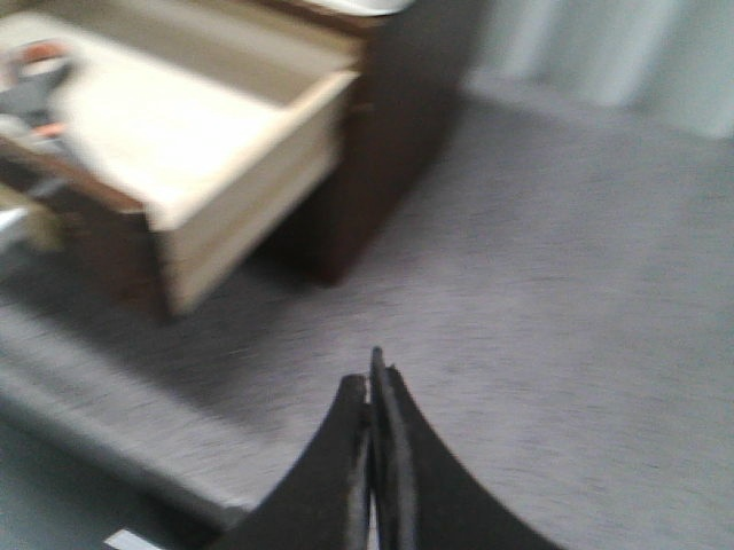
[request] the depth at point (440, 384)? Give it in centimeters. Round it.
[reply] 39 cm
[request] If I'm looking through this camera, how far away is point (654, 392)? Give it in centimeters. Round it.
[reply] 41 cm
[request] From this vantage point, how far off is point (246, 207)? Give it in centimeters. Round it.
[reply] 30 cm
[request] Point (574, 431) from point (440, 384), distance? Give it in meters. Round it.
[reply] 0.09 m
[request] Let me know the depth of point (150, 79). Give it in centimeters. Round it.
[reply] 41 cm
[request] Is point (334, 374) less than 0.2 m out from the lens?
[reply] no
